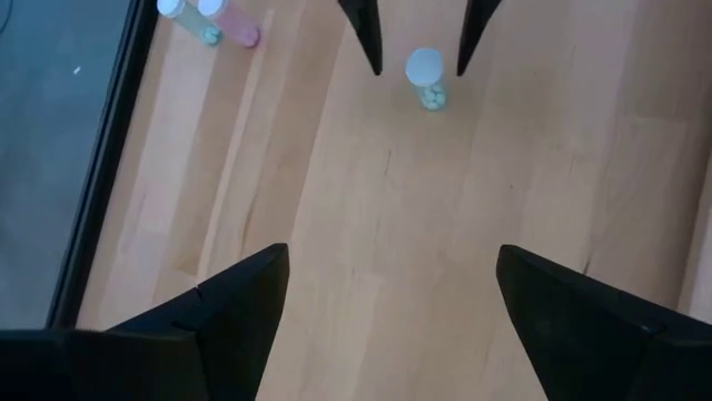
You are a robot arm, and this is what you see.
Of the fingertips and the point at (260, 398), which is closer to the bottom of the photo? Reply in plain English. The point at (260, 398) is closer to the bottom edge than the fingertips.
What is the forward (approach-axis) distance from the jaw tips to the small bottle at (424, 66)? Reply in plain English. Depth-wise, along the approach, the small bottle at (424, 66) lies in front of the fingers by 175 millimetres.
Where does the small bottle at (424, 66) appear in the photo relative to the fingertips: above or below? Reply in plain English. In the photo, the small bottle at (424, 66) is above the fingertips.
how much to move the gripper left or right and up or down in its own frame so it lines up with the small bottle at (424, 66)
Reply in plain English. The alignment correction needed for the small bottle at (424, 66) in gripper coordinates is 35 millimetres to the right and 60 millimetres up.
